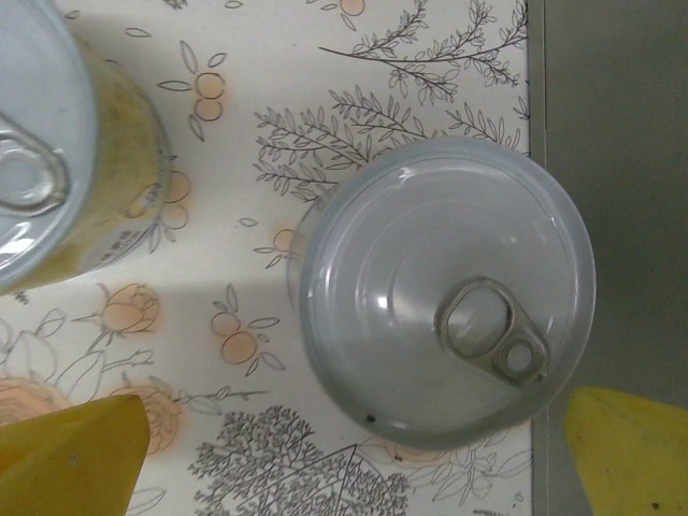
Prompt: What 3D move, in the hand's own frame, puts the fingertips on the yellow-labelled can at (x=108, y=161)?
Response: That's 54 mm left, 51 mm up and 21 mm forward.

